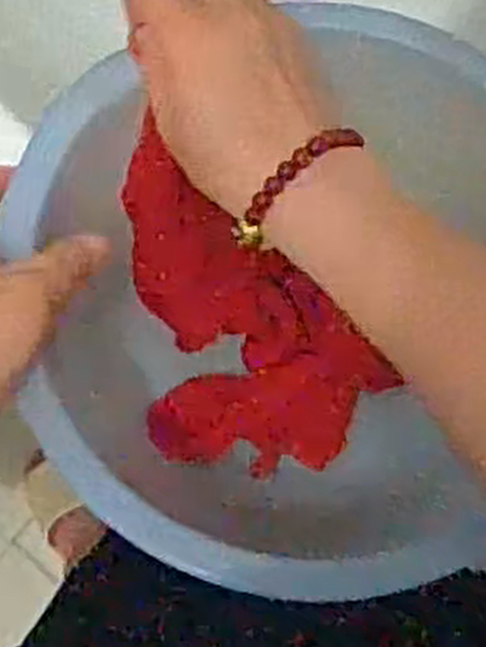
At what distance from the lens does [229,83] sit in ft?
1.345

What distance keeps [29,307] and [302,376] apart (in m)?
0.169

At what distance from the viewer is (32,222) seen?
0.451 metres

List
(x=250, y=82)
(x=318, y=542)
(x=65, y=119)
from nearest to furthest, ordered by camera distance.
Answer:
(x=250, y=82) → (x=65, y=119) → (x=318, y=542)

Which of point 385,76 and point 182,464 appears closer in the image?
point 385,76

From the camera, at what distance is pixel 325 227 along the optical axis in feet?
1.291

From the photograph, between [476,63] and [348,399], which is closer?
[476,63]

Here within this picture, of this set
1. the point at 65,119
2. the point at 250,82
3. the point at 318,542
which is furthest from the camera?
the point at 318,542

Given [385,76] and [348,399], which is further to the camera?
[348,399]

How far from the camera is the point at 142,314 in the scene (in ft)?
1.800

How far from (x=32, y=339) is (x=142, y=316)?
11.7 centimetres

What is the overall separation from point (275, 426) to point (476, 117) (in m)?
0.193

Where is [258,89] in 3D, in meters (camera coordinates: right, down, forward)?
(0.006, -0.096, 0.411)

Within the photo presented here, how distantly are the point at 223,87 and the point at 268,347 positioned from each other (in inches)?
7.02

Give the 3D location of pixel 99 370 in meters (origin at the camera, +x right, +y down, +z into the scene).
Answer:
(-0.076, 0.025, 0.547)

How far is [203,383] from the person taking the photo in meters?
0.552

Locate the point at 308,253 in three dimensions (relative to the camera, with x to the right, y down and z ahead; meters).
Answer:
(0.026, -0.028, 0.398)

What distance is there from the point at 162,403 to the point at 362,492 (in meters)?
0.115

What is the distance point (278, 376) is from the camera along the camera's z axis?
548 mm

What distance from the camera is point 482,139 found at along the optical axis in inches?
18.66

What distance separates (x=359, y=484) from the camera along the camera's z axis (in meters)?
0.533

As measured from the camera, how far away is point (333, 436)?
21.27 inches

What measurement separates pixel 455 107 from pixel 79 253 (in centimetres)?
19.1
